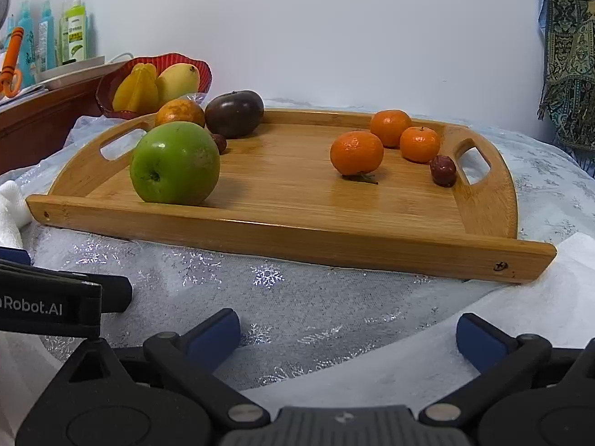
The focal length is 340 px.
If you nudge a selection box from the smaller tangerine @ 355,153 to the green apple on this image using arrow keys, do you press right or left?
(A) left
(B) right
(A)
Measuring horizontal pixel position from the image's left edge, is the green apple nearer to that edge than the smaller tangerine @ 355,153?
(A) yes
(B) no
(A)
